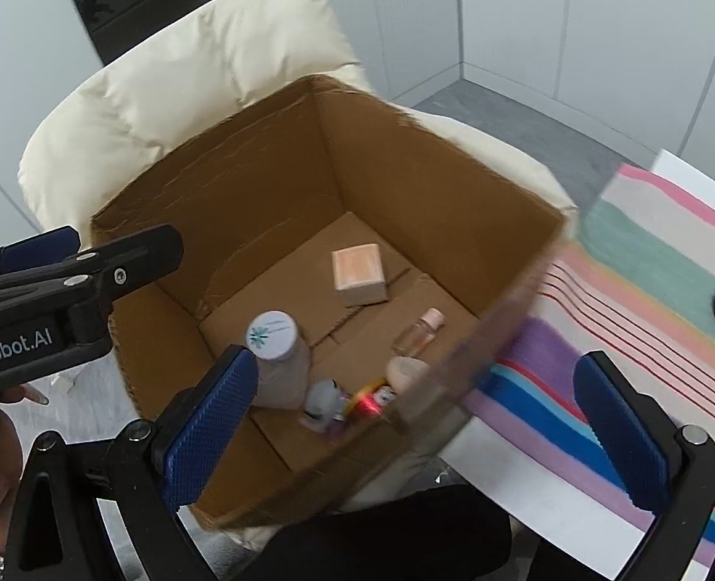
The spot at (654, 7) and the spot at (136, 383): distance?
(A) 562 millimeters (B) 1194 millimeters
(B) 1194 millimeters
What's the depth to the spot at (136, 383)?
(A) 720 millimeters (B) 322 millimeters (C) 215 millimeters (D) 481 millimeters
(C) 215 millimeters
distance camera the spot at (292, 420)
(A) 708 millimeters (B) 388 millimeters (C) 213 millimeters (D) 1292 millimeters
(B) 388 millimeters
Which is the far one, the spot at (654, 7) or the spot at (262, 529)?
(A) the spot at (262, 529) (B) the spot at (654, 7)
(B) the spot at (654, 7)
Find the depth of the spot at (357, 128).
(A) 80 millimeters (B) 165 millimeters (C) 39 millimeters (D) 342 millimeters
(D) 342 millimeters
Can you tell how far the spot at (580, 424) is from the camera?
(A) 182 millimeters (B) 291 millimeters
(B) 291 millimeters
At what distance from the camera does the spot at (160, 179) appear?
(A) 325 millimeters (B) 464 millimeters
(A) 325 millimeters
